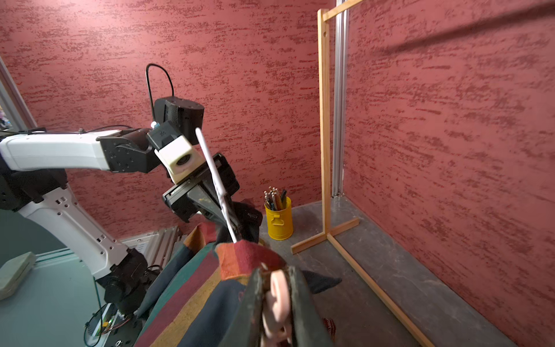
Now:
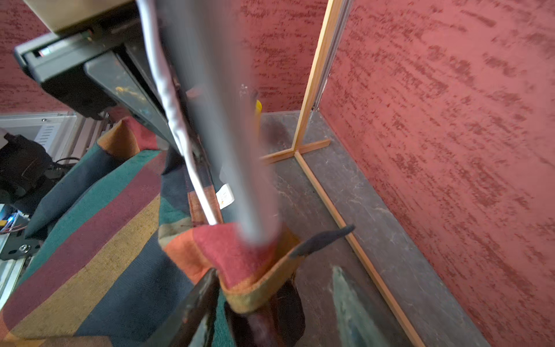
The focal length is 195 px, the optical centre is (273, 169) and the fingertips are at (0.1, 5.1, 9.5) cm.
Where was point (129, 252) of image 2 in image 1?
[197, 308]
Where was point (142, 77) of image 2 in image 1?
[210, 192]
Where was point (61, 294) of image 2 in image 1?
[160, 339]
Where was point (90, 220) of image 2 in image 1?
[177, 292]
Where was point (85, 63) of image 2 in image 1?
[187, 192]
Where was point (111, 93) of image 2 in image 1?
[196, 202]
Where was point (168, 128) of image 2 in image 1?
[222, 212]
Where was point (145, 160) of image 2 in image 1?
[208, 249]
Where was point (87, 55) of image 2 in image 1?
[188, 189]
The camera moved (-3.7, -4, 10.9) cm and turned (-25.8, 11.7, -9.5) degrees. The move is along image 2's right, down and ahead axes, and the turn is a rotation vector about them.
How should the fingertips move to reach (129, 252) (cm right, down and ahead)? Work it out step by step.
In image 1: (197, 308)
Lens distortion: small, but non-square pixels can throw off triangulation
Depth by eye ≈ 15.9 cm
Right of the camera ≈ -11.8 cm
Down from the camera ≈ 6.3 cm
Offset = (right, down, depth) − fingertips = (-11.8, 6.3, 15.9) − (0.1, 5.1, 9.5) = (-11.9, 1.2, 6.4) cm
If I closed now, would that point be between the fingertips? no
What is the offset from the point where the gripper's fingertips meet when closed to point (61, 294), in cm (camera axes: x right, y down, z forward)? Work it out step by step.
In image 1: (160, 339)
Lens distortion: small, but non-square pixels can throw off triangulation
Depth by eye ≈ 14.4 cm
Right of the camera ≈ -15.8 cm
Down from the camera ≈ 8.6 cm
Offset = (right, down, depth) − fingertips = (-15.8, 8.6, 14.4) − (0.1, 5.1, 9.5) = (-15.9, 3.5, 4.9) cm
If I closed now, would that point be between the fingertips? no
